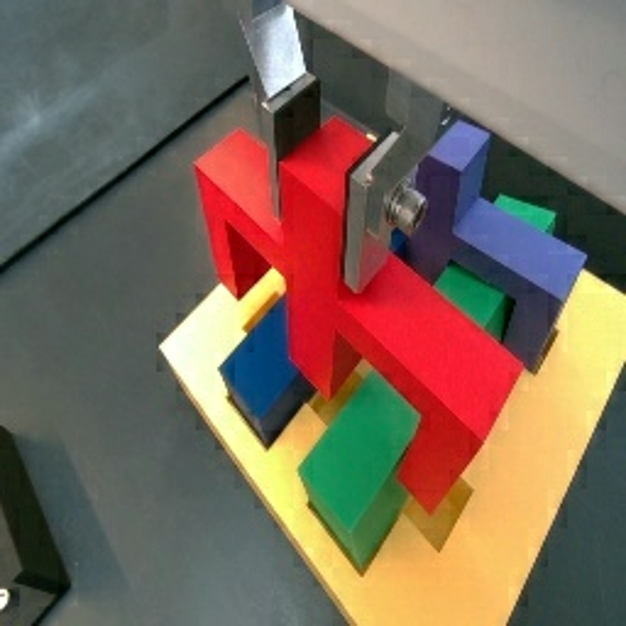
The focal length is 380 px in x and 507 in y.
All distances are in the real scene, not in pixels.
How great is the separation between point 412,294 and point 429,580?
11.4cm

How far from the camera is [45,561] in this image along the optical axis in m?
0.24

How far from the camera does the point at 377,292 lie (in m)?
0.15

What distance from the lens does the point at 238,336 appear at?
262 mm

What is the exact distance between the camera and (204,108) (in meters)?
0.48

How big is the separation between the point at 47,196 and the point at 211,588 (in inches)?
13.68

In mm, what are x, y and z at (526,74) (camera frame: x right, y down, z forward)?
(37, -30, 63)

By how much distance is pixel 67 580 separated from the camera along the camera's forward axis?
0.25m

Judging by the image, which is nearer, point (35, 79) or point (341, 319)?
point (341, 319)

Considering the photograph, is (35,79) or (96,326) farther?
(35,79)

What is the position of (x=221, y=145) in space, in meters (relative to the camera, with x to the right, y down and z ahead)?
(-0.042, -0.063, 0.190)

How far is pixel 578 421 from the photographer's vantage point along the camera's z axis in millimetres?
215

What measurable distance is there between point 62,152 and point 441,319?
0.43 metres

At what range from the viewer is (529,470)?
0.676 ft

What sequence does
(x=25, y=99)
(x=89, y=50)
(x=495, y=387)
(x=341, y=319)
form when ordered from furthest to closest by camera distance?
(x=89, y=50), (x=25, y=99), (x=341, y=319), (x=495, y=387)

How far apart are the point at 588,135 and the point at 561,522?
248 mm

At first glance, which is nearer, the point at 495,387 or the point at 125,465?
the point at 495,387

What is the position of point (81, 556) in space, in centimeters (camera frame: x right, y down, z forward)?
(-15.5, 12.6, 26.0)

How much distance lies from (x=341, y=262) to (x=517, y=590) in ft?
0.50

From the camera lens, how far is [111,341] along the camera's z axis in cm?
33.8

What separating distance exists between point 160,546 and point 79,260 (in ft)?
0.80

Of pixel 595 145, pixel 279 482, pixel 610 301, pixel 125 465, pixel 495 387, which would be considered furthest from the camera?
pixel 125 465

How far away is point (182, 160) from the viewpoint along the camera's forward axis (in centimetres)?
44.1
